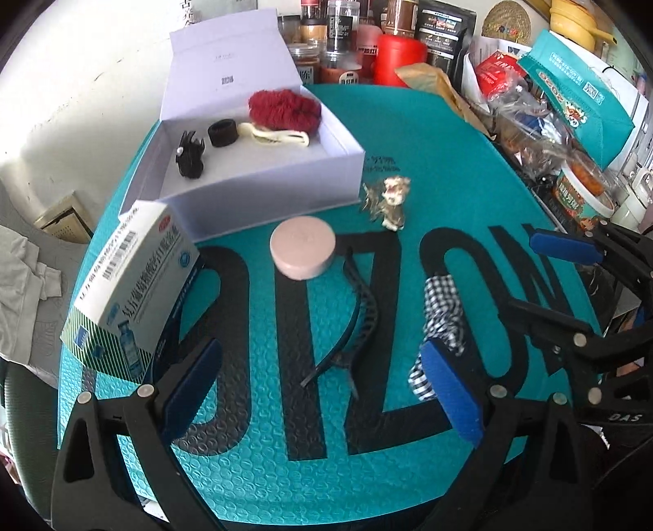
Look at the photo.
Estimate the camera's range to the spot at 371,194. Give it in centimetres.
Looks like 21.5 centimetres.
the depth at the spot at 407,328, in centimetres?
About 17.6 centimetres from the camera.
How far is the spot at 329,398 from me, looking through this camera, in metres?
About 0.148 metres.
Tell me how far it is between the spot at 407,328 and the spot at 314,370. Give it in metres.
Around 0.075 metres, point to point.
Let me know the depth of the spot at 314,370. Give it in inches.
It's about 6.1 inches away.
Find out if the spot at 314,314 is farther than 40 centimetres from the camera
no
